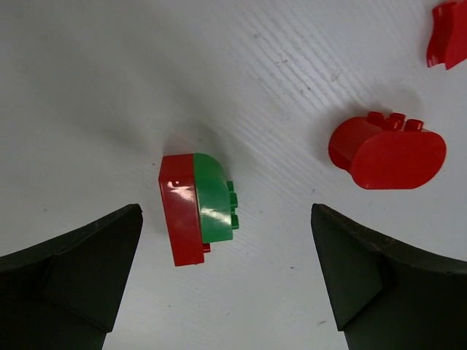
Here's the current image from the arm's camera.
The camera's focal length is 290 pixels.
To move the view from the green lego seen at 217,202 over to the red lego seen at 388,153, should the frame pan left or right? right
If the red lego seen at 388,153 slid into the green lego seen at 217,202, which way would the green lego seen at 217,202 get knocked from the camera's view, left or right? left
